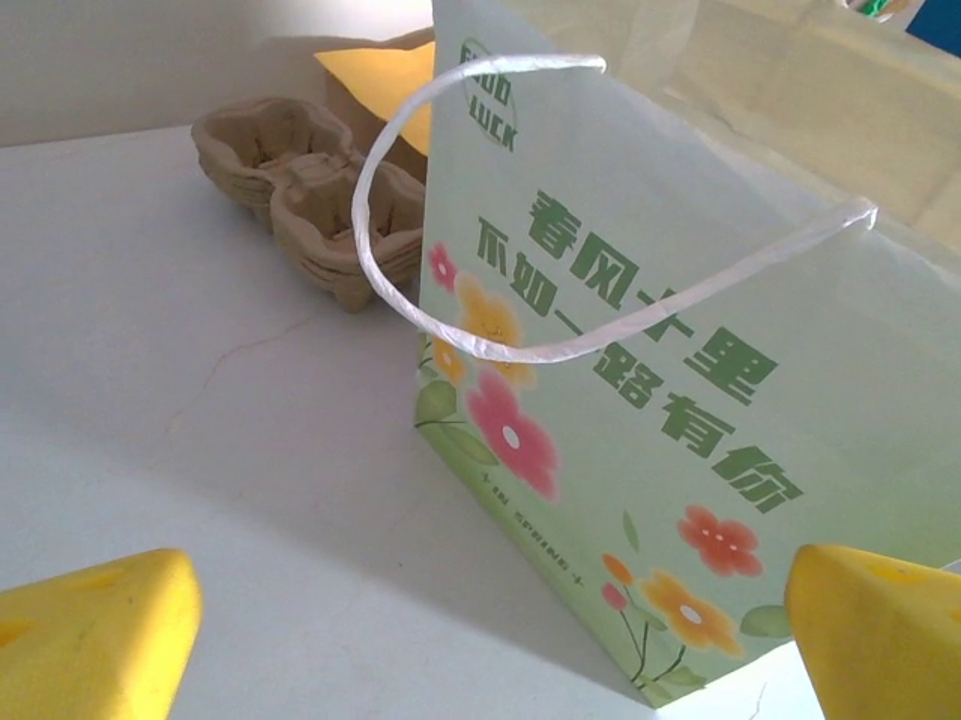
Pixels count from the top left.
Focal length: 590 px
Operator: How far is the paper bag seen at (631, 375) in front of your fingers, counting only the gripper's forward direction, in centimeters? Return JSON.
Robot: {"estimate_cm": 9.5}
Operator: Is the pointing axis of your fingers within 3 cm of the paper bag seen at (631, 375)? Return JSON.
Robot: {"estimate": false}
